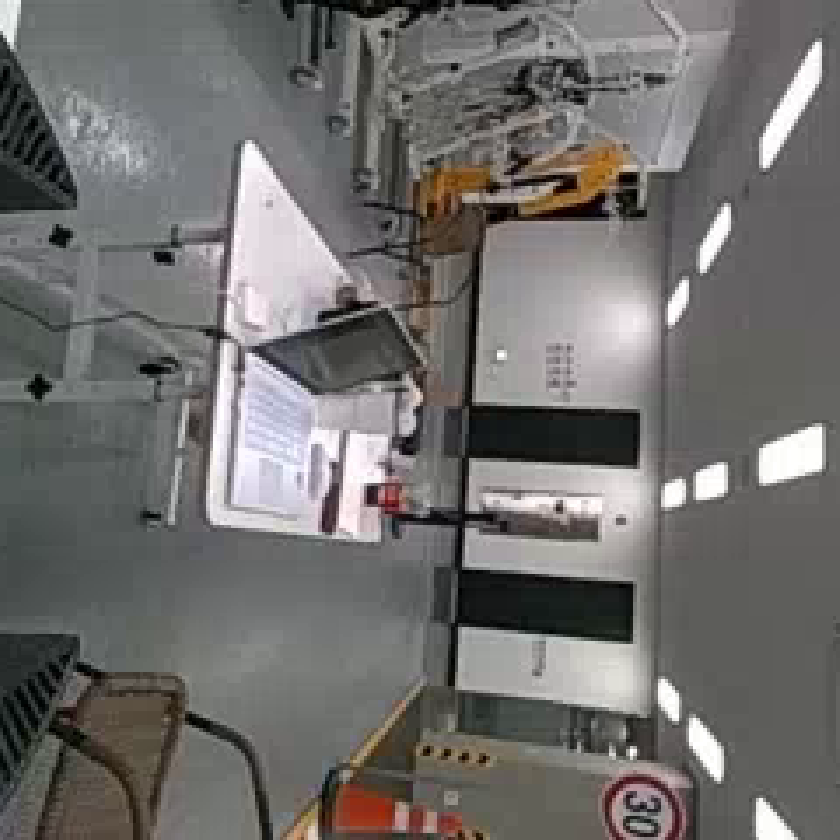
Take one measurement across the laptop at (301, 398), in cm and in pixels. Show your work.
Physical span ≈ 34.1 cm
Edges: (231, 486), (374, 309)
Apparent span = √((374 - 231)² + (486 - 309)²) = 228 px
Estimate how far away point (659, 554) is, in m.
9.23
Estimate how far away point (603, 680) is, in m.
9.01
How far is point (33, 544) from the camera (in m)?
1.79
